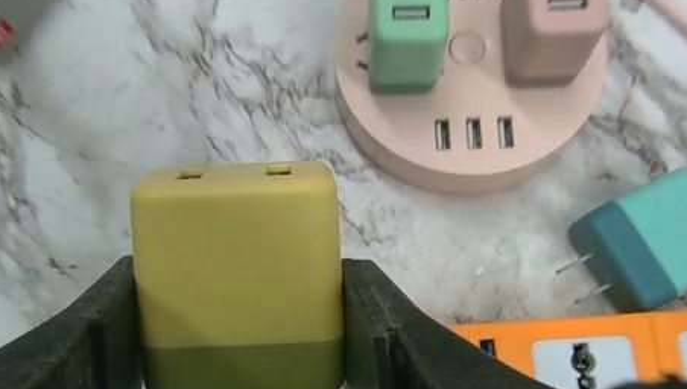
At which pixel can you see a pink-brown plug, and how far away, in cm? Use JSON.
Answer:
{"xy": [552, 5], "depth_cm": 22.6}

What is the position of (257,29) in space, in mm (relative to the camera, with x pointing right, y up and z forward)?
(-41, 78, 309)

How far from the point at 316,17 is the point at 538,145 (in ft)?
0.390

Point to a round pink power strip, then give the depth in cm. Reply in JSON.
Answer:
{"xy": [418, 142], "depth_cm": 26.2}

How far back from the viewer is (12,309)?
27.8 cm

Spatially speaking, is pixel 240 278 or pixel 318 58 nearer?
pixel 240 278

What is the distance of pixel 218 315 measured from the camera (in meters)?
0.121

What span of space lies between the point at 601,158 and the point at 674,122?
0.115 feet

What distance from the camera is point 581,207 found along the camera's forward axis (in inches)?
11.13

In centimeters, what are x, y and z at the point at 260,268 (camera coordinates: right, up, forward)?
(-1.6, -1.4, 12.1)

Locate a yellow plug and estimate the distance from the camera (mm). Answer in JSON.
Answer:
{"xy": [237, 262], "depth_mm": 120}

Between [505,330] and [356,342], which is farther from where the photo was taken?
[505,330]

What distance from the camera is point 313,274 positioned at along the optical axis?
0.401 feet

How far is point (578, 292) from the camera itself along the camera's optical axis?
0.274m

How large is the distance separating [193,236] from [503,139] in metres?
0.171

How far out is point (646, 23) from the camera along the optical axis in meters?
0.303

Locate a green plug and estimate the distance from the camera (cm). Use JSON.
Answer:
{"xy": [411, 17], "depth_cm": 22.6}

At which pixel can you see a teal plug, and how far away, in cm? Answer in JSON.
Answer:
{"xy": [655, 236], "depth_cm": 25.3}

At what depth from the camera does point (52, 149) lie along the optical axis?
0.297 meters

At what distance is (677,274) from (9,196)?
27.9 cm

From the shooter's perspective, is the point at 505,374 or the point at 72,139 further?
the point at 72,139

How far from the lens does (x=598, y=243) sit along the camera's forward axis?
10.14 inches
